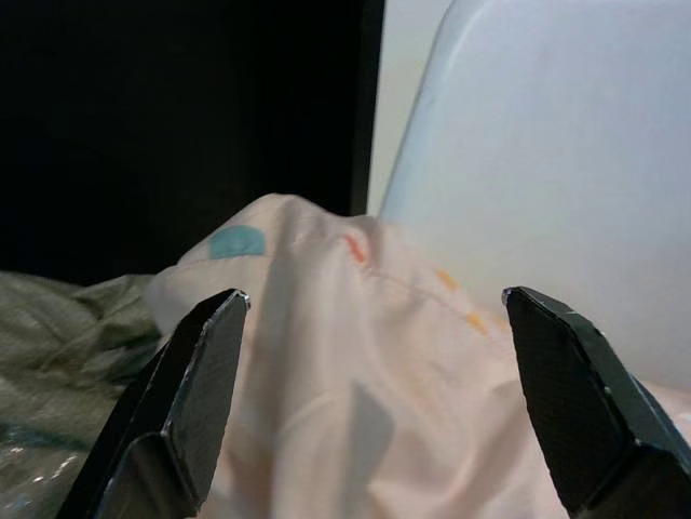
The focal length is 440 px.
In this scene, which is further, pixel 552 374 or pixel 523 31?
pixel 523 31

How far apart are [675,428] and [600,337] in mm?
19

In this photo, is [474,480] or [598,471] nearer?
[598,471]

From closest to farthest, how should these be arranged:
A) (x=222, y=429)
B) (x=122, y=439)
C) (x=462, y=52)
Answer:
(x=122, y=439)
(x=222, y=429)
(x=462, y=52)

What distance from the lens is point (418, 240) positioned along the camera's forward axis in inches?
10.69

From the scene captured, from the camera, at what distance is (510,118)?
293 millimetres

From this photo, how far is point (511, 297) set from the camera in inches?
4.41

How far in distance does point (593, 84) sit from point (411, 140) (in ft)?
0.429

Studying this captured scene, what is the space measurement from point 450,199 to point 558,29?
0.444 ft

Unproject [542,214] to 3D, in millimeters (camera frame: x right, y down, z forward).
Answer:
(134, -29, 302)

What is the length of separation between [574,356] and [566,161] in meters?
0.260

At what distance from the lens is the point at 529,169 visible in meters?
0.299

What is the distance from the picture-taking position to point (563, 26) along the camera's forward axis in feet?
0.953

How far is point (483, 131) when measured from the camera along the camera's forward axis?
29.0 centimetres

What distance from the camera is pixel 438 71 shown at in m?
0.284

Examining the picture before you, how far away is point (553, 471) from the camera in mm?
86

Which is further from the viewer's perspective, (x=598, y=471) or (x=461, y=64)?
(x=461, y=64)

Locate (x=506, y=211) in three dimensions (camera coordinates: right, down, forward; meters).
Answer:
(0.108, -0.031, 0.297)

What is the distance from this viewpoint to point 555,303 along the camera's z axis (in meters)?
0.097

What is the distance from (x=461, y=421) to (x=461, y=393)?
0.014m

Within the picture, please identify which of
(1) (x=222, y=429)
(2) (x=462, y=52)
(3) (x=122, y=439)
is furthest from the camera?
(2) (x=462, y=52)

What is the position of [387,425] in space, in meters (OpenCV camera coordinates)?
(0.013, 0.056, 0.146)
